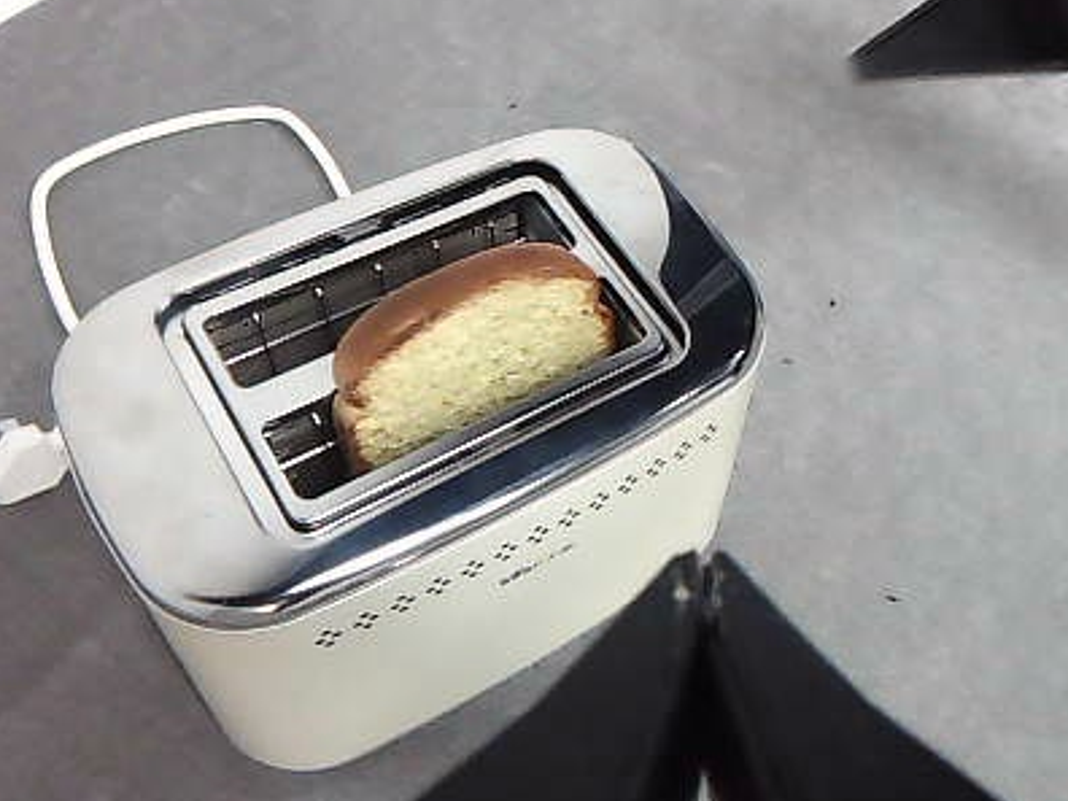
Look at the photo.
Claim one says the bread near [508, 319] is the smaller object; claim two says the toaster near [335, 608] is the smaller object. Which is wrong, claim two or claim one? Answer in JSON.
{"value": "claim two"}
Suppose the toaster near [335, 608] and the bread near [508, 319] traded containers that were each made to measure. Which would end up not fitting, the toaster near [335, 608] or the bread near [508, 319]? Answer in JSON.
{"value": "the toaster"}
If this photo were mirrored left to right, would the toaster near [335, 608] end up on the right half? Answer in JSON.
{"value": "yes"}
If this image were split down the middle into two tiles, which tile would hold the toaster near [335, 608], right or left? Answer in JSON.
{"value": "left"}
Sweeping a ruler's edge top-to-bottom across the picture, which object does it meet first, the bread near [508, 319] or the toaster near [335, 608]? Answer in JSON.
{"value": "the bread"}
